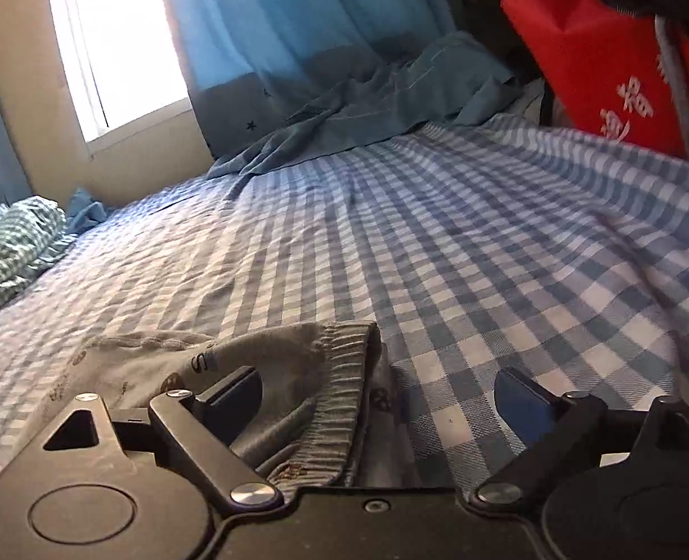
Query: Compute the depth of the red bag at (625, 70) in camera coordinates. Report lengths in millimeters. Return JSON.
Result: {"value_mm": 322}
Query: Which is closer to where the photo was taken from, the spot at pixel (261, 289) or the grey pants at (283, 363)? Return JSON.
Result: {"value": "grey pants at (283, 363)"}
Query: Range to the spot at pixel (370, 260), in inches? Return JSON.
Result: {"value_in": 15.7}
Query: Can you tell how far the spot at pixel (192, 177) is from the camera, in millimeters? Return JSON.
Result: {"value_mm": 1378}
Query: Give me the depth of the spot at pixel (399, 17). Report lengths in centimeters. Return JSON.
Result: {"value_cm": 120.4}
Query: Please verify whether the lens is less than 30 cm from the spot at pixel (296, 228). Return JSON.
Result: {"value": false}
